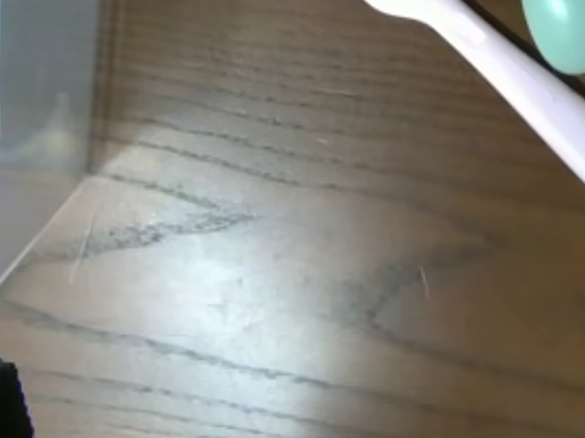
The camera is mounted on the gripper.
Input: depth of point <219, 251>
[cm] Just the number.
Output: 25.7
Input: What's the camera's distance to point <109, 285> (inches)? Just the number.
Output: 10.5
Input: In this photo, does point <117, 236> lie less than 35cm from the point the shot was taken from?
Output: Yes.
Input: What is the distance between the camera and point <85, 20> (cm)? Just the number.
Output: 23.0
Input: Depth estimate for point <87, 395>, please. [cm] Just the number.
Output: 28.9
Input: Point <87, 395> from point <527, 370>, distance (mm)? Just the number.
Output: 172
